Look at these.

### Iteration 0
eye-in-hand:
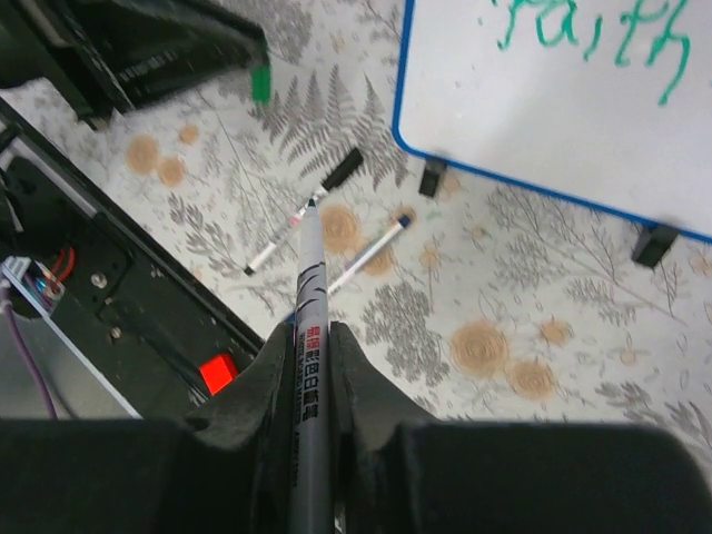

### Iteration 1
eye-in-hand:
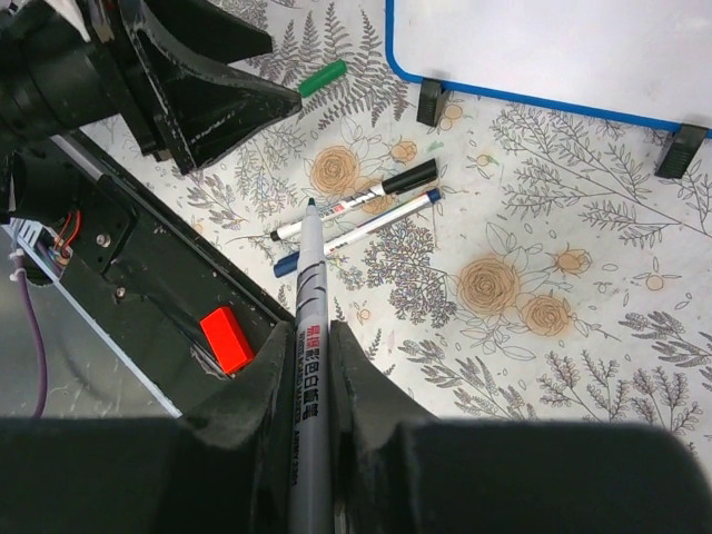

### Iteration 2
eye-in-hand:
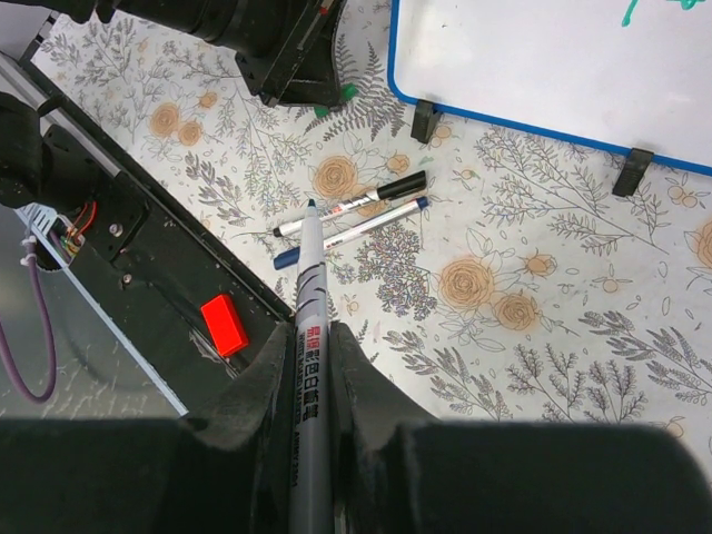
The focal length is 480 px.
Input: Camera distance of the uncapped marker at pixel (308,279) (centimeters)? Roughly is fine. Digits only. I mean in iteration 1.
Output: 15
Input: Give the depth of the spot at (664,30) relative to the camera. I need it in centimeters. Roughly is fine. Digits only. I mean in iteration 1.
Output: 26
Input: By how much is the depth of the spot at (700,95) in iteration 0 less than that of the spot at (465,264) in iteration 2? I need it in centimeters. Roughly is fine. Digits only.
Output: 12
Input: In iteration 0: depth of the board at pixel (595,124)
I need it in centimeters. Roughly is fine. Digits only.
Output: 30
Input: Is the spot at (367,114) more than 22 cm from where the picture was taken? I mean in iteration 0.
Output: yes
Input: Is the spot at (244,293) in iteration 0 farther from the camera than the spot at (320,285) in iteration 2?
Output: yes
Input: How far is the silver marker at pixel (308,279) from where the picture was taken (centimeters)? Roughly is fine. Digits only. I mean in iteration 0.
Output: 16
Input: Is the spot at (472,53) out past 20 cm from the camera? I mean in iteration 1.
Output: yes
